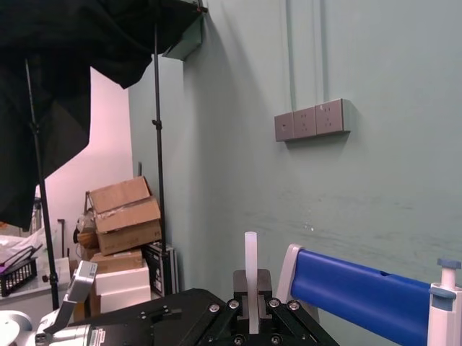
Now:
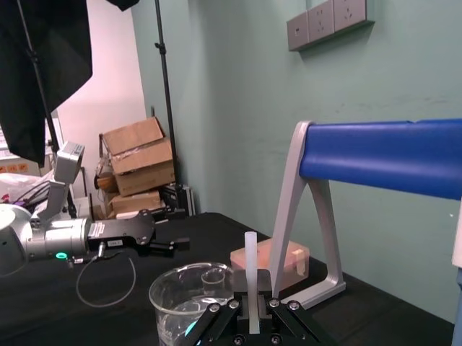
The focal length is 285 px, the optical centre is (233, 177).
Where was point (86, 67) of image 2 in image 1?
[84, 136]
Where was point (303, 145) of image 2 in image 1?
[294, 268]
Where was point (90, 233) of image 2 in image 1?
[91, 343]
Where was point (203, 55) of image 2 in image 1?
[194, 126]
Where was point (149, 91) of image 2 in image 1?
[137, 148]
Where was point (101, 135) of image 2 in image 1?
[88, 192]
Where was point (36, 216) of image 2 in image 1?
[42, 331]
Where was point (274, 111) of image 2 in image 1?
[261, 189]
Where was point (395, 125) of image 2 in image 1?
[372, 273]
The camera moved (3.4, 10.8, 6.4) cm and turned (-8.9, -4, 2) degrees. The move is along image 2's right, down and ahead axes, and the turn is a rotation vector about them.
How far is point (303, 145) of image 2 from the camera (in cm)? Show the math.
Same point in image 1: (294, 268)
Lens distortion: small
With the camera's turn undone = (294, 268) rotated by (8.9, 4, -2) degrees = (315, 220)
Parallax in y = 220 - 145 = 75 px
Pixels from centre = 220 - 177 = 43 px
Depth = (focal length · move down - pixels from centre · move ahead) / parallax = (285 · 10.8 - 43 · 6.4) / 75 = (3078 - 275.2) / 75 = 2802.8 / 75 = 37.4 cm
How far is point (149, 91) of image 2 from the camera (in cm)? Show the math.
Same point in image 1: (137, 148)
Lens distortion: small
With the camera's turn undone = (137, 148) rotated by (8.9, 4, -2) degrees = (155, 106)
Parallax in y = 106 - 91 = 15 px
Pixels from centre = 106 - 177 = -71 px
Depth = (focal length · move down - pixels from centre · move ahead) / parallax = (285 · 10.8 - (-71) · 6.4) / 15 = (3078 - (-454.4)) / 15 = 3532.4 / 15 = 235.5 cm
